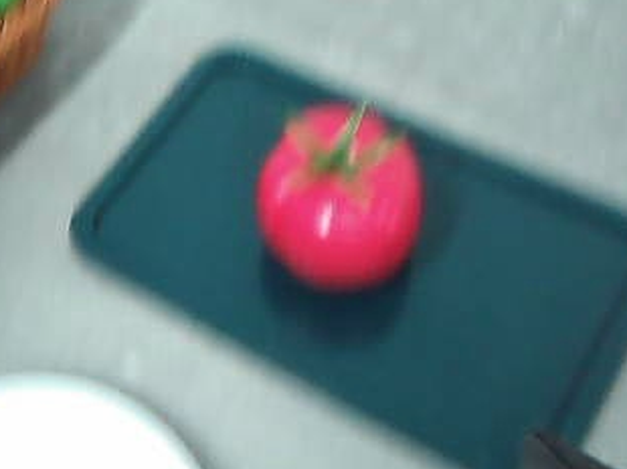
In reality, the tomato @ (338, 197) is 7.4 centimeters wide.
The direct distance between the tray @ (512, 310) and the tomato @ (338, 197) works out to 10.8 centimeters.
